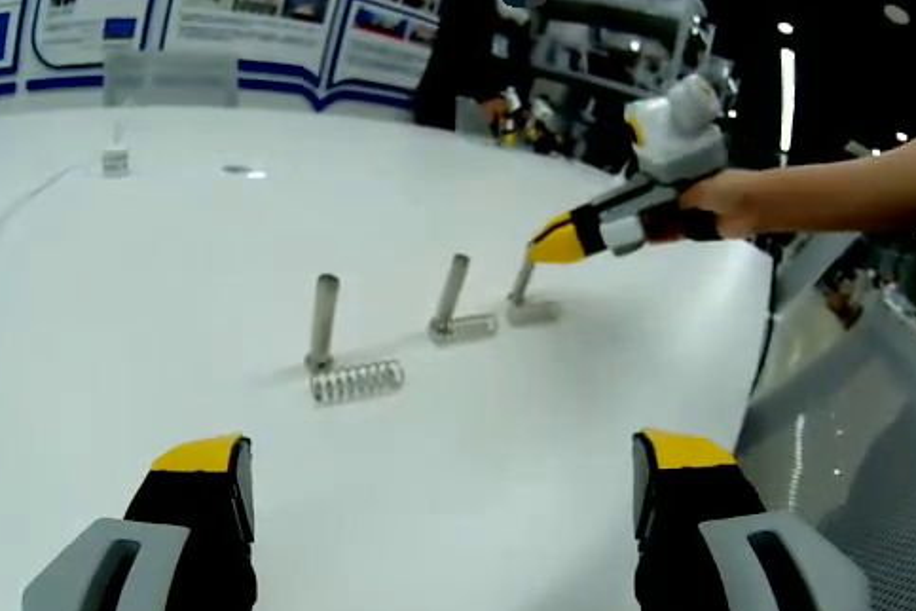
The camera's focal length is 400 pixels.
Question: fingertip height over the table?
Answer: About 2.7 inches.

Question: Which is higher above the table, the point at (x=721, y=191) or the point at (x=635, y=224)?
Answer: The point at (x=721, y=191).

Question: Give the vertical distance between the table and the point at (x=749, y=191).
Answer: About 6.7 inches.

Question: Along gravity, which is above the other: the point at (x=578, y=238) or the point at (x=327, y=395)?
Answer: The point at (x=578, y=238).

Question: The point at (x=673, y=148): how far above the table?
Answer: About 6.9 inches.

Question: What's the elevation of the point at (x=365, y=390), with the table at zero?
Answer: About 0.0 inches.

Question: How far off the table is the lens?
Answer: About 6.5 inches.

